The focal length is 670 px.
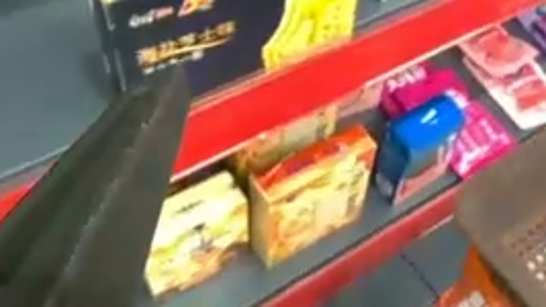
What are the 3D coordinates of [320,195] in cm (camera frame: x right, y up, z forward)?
(5.4, -4.7, 77.4)

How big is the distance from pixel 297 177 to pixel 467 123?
14.13 inches

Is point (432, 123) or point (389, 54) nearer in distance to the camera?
point (389, 54)

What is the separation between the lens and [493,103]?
1.008 m

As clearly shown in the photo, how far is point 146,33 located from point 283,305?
0.548 metres

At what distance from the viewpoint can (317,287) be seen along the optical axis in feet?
2.907

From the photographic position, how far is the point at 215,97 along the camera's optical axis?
45.6 centimetres

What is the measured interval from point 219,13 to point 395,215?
0.561 metres

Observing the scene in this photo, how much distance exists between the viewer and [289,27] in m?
0.443

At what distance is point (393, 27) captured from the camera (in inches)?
20.03

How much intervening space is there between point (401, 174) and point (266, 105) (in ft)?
1.345

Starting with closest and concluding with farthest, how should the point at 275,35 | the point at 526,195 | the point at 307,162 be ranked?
the point at 275,35 → the point at 526,195 → the point at 307,162

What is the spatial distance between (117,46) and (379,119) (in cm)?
63.0

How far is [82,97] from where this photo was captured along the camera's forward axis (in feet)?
1.523

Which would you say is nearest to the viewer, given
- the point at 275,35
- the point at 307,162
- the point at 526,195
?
the point at 275,35

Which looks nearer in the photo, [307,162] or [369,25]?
[369,25]

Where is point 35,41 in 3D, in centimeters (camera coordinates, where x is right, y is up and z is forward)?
(-16.1, 7.9, 49.3)

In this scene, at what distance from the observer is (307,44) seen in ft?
1.532

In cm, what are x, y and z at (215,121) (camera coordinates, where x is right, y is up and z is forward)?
(-3.8, 2.2, 46.3)

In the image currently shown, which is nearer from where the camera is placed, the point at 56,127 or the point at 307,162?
the point at 56,127

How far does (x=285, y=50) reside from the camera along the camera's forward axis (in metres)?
0.461

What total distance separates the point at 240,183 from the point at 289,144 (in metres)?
0.082

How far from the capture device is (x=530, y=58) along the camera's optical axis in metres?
1.043
